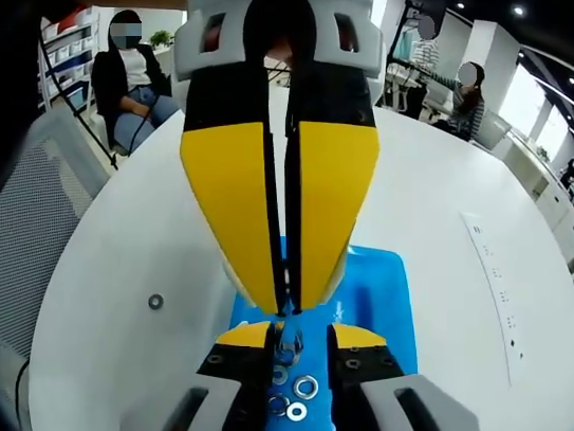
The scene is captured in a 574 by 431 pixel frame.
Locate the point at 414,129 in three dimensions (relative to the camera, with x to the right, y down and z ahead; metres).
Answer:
(0.360, -0.250, 0.528)

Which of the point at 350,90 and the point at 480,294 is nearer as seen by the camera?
the point at 350,90

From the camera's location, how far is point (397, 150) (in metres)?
0.408

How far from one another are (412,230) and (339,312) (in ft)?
0.521

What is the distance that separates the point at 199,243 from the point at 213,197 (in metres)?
0.182

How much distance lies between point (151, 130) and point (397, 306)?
3.767 ft

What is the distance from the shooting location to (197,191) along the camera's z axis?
0.049 metres

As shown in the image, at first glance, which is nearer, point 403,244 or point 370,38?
point 370,38

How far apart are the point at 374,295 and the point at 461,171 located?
455 mm

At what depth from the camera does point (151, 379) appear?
4.63 inches

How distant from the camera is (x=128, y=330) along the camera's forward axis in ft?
0.460

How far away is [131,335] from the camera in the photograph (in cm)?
13.9

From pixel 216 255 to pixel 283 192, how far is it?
0.116 metres

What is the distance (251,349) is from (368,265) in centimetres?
12.7

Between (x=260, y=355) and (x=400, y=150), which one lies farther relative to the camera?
(x=400, y=150)

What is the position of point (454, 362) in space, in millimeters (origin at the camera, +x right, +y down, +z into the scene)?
(167, 149, 140)

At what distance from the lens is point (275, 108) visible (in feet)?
1.533

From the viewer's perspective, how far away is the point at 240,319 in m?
0.135

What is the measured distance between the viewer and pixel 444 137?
0.556 meters

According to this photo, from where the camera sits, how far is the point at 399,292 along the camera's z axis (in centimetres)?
14.8

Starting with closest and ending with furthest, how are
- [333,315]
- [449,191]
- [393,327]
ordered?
[393,327] → [333,315] → [449,191]

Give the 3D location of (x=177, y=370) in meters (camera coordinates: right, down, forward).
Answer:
(-0.090, 0.120, 0.129)

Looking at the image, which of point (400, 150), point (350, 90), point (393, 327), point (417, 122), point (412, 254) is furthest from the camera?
point (417, 122)
